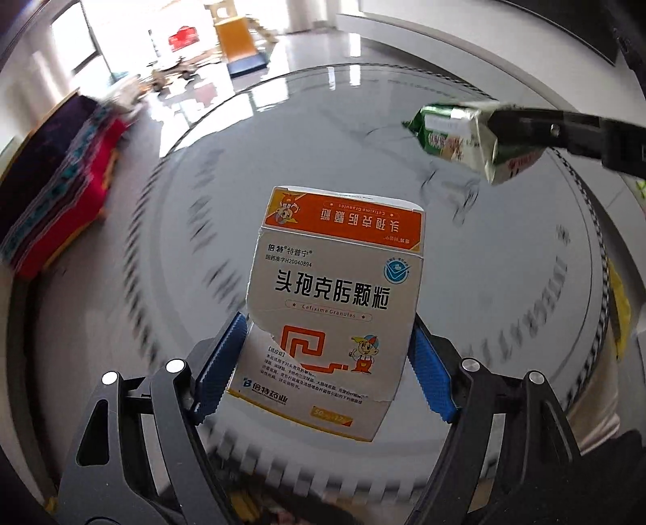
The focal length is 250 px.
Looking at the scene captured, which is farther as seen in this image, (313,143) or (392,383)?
(313,143)

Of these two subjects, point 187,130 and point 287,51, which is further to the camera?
point 287,51

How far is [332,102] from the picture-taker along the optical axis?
32.0 centimetres

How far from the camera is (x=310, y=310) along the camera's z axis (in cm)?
9.6

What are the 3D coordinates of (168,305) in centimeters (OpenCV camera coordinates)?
(-13.7, 4.2, 18.6)

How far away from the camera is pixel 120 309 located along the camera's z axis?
186mm

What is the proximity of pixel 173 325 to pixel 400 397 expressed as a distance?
0.185 m

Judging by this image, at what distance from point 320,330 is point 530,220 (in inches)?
9.99

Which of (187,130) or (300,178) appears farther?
(187,130)

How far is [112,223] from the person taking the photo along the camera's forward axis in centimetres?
85.7

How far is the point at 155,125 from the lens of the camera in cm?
130.7

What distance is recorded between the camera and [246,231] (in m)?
0.216

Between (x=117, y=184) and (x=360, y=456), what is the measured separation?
158.9 centimetres

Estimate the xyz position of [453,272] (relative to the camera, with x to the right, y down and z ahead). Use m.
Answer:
(0.103, 0.011, 0.181)

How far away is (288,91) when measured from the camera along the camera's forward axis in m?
0.355

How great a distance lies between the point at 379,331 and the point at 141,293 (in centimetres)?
22.3

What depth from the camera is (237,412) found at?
0.470 feet
